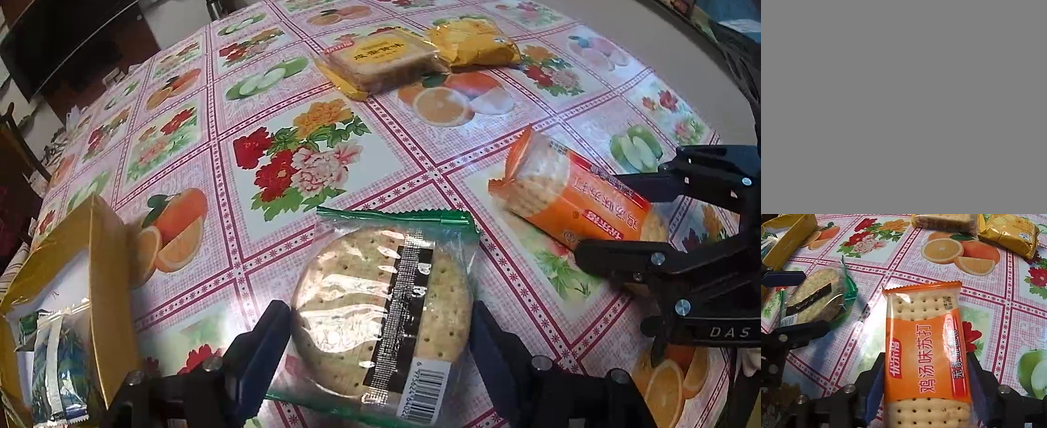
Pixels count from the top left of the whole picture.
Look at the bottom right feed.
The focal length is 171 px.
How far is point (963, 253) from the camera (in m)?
0.173
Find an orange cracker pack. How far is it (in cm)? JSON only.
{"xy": [924, 353], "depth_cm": 10.4}
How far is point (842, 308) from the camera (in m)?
0.139
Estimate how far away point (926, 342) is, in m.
0.108
